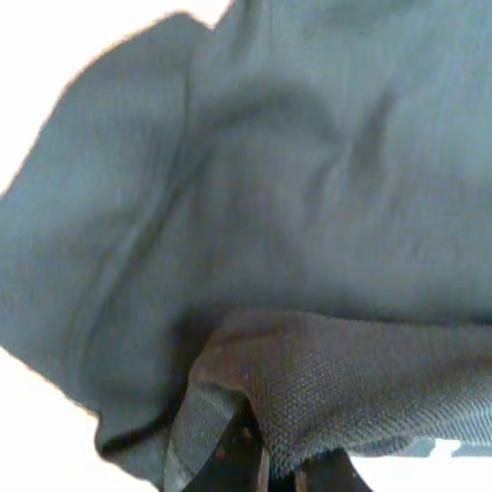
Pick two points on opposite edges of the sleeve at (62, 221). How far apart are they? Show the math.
Actual size ≈ 14.4 cm
Edges: (18, 357), (120, 44)
Size in the image = √((120 − 18)² + (357 − 44)²) = 329 px
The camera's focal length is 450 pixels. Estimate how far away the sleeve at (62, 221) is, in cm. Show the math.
Depth = focal length × actual size ÷ size in the image = 450 × 14.4 ÷ 329 = 19.7 cm
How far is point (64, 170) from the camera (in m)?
0.19
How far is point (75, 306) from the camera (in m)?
0.20
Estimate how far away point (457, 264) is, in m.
0.23
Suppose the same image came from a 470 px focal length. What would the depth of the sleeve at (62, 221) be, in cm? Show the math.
Depth = focal length × actual size ÷ size in the image = 470 × 14.4 ÷ 329 = 20.6 cm
